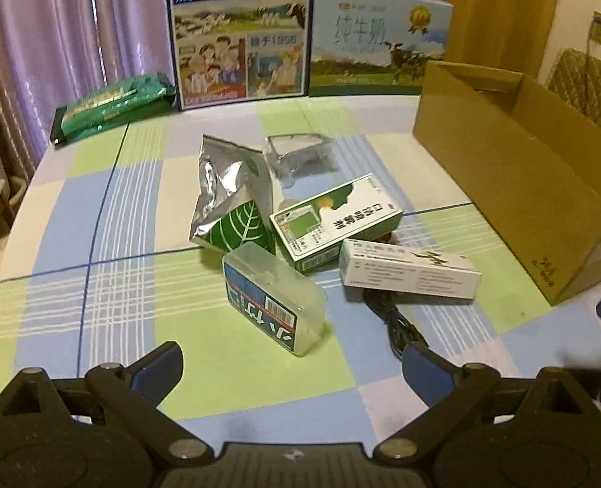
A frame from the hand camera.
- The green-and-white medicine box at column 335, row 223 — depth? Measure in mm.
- Roughly 321 millimeters.
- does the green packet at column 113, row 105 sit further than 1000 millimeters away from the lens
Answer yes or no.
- no
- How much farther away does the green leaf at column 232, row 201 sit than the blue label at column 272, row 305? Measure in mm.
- Roughly 74 millimeters farther from the camera.
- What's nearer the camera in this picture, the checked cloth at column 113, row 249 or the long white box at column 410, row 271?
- Looks like the long white box.
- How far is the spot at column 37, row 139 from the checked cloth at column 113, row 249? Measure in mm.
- ~1344 millimeters
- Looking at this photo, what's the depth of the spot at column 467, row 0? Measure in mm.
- 636 millimeters or so.
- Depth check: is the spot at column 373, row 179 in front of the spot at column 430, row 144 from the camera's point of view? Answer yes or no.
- yes
